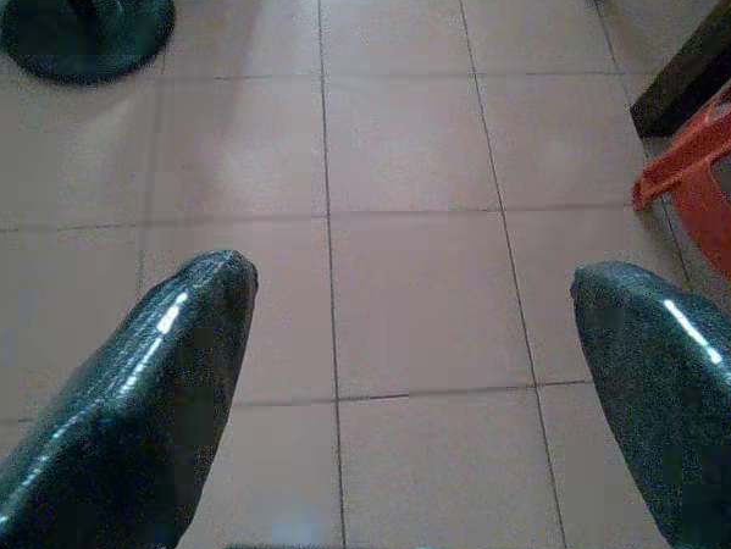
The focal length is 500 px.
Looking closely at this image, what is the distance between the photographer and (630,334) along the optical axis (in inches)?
3.06

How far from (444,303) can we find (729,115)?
45.3 cm

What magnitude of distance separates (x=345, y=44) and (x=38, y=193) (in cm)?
60.0

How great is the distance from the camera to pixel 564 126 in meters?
0.878

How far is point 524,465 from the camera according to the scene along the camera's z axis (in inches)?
26.68

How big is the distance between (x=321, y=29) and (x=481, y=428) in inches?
30.42

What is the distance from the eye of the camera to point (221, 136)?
858 mm

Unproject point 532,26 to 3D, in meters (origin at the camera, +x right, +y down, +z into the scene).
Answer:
(0.330, -0.490, 0.963)

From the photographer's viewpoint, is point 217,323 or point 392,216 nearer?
point 217,323

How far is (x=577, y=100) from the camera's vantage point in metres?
0.897

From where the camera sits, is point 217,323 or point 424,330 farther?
point 424,330

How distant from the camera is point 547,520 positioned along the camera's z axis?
652mm

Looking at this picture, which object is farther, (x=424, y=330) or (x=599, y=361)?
(x=424, y=330)

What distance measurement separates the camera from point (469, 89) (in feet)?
2.957

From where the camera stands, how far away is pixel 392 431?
0.689 m

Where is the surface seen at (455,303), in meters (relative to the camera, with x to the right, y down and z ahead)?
(0.139, 0.044, 0.766)

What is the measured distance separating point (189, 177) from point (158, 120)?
13.4 cm

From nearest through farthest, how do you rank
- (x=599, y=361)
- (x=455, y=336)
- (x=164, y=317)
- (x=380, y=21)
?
(x=164, y=317) < (x=599, y=361) < (x=455, y=336) < (x=380, y=21)

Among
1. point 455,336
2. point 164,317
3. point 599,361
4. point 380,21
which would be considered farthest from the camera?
point 380,21

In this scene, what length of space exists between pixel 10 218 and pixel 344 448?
65.1cm

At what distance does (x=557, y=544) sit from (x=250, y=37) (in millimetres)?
971

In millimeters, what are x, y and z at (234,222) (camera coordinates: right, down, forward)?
(-211, -84, 806)

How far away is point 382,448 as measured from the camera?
681 mm
